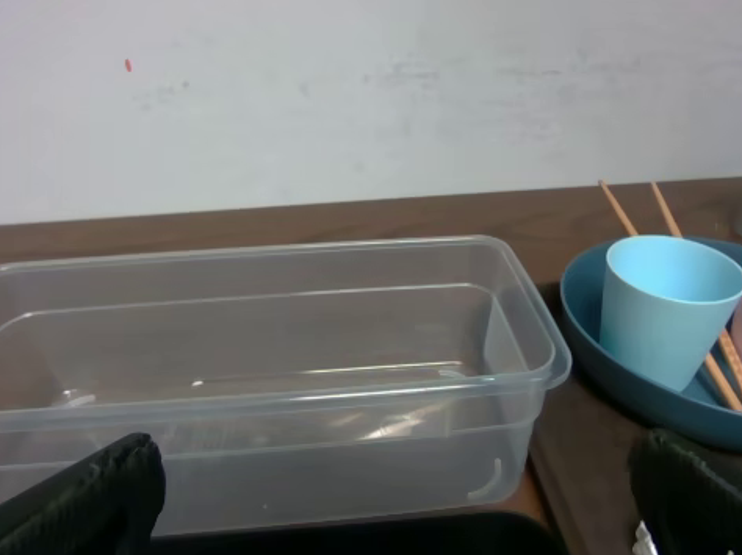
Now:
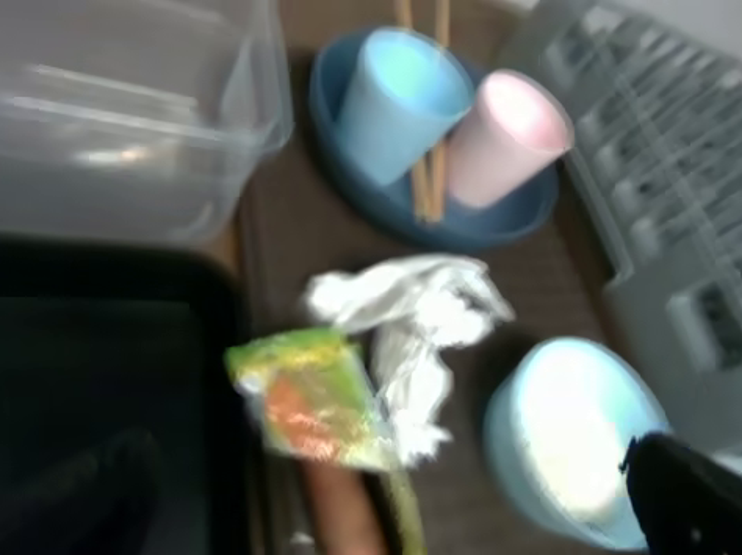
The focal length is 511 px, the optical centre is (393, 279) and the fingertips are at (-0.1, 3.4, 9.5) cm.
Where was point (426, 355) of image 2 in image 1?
out of view
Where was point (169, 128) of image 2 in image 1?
[443, 386]
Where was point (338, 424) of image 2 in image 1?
out of view
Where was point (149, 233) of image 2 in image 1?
[447, 500]
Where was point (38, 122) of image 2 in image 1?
[317, 412]
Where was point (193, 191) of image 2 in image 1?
[481, 445]
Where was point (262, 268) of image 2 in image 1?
[572, 517]
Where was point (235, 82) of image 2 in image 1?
[493, 331]
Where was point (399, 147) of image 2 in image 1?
[684, 346]
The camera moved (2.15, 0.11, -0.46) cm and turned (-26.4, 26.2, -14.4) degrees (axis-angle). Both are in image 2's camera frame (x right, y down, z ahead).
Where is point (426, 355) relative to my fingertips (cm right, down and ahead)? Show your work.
Same point in image 1: out of view, so can't triangulate
Estimated depth ≈ 28.3 cm
Right of the camera = (x - centre x) × depth / focal length = (426 - 393) × 28.3 / 511 = 1.8 cm
Down from the camera = (y - centre y) × depth / focal length = (355 - 279) × 28.3 / 511 = 4.2 cm
Offset = (right, down, depth) - fingertips = (1.8, 4.2, 28.3) - (-0.1, 3.4, 9.5) = (1.9, 0.8, 18.8) cm
Would closing now pinch that exact spot? no
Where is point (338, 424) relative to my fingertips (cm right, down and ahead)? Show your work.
Same point in image 1: out of view, so can't triangulate
Estimated depth ≈ 22.0 cm
Right of the camera = (x - centre x) × depth / focal length = (338 - 393) × 22.0 / 511 = -2.4 cm
Down from the camera = (y - centre y) × depth / focal length = (424 - 279) × 22.0 / 511 = 6.2 cm
Offset = (right, down, depth) - fingertips = (-2.4, 6.2, 22.0) - (-0.1, 3.4, 9.5) = (-2.3, 2.8, 12.5) cm
Would closing now pinch that exact spot? no
